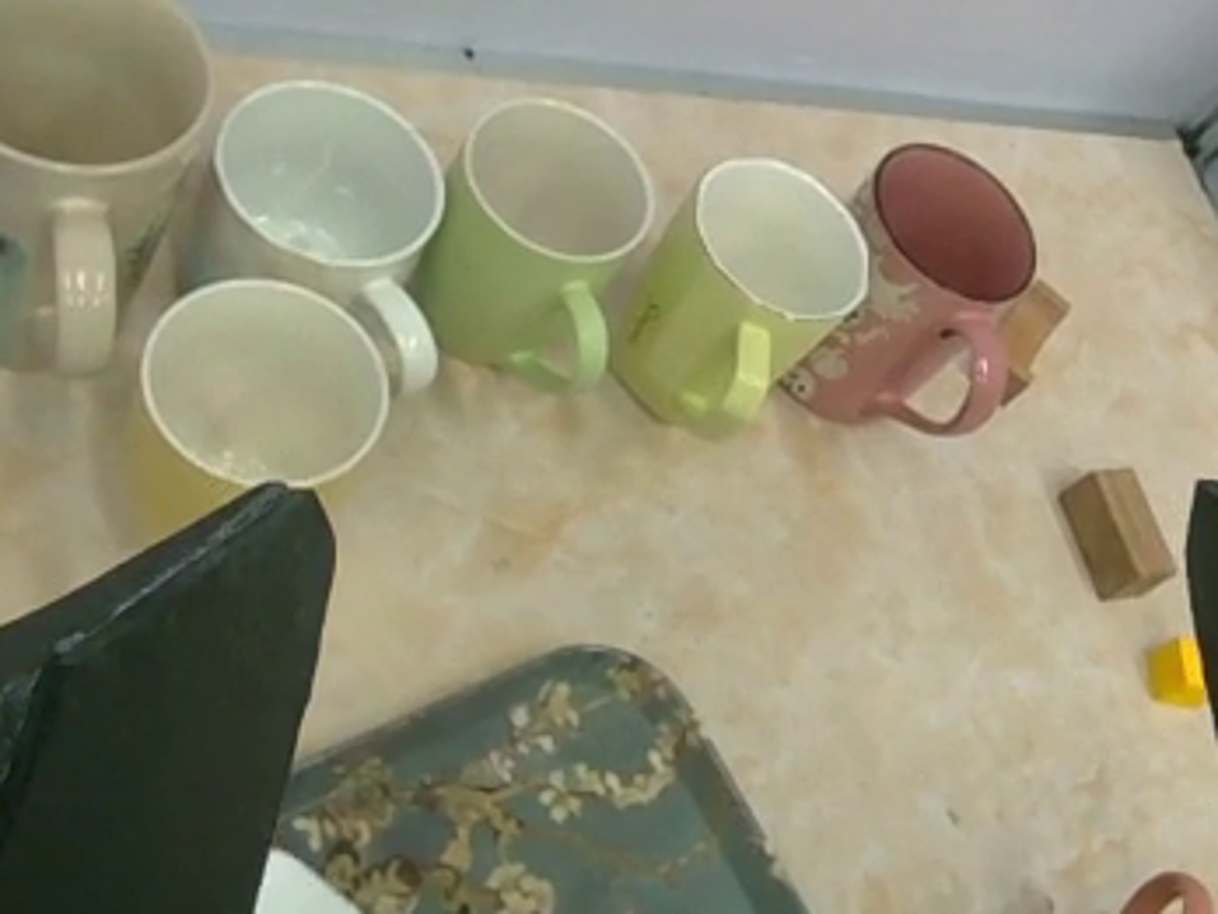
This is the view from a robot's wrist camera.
Should a gripper that must stay clear of the yellow mug at x=754, y=288 avoid moving left from the wooden block at x=1104, y=502, as seen by the camera?
A: no B: yes
Answer: B
If the yellow mug at x=754, y=288 were spun around to face directly toward the wooden block at x=1104, y=502, which side of the picture would it be facing, left or right?
A: left B: right
Answer: B
